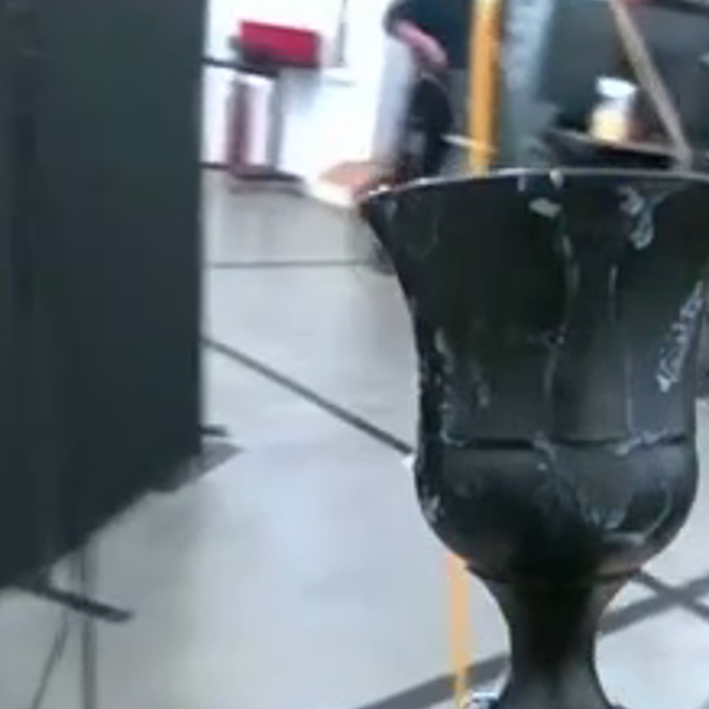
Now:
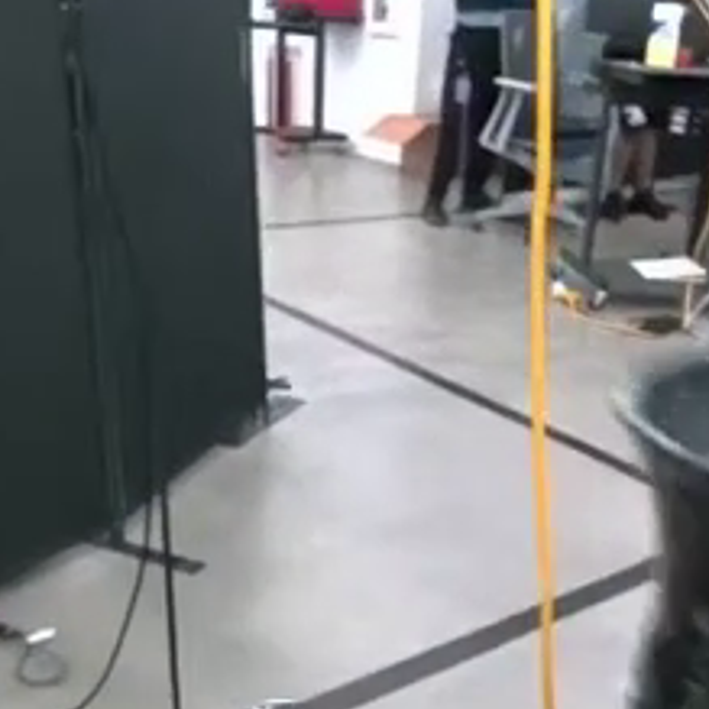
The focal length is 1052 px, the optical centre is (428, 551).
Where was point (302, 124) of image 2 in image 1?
[257, 163]
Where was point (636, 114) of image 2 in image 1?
hidden
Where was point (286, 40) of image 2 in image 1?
[244, 79]
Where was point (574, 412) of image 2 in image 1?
hidden
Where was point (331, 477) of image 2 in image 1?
[264, 528]
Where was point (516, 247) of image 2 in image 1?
hidden
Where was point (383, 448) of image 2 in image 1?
[318, 500]
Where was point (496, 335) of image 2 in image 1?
hidden
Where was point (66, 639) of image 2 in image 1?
out of view
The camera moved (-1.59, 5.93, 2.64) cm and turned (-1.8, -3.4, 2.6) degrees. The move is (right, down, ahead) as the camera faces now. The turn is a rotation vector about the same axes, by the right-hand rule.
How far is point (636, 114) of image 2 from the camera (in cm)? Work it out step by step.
Match in image 1: hidden, so can't triangulate
Depth by eye ≈ 426.0 cm
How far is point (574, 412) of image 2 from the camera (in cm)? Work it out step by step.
Match in image 1: hidden, so can't triangulate
Depth by eye ≈ 326.3 cm
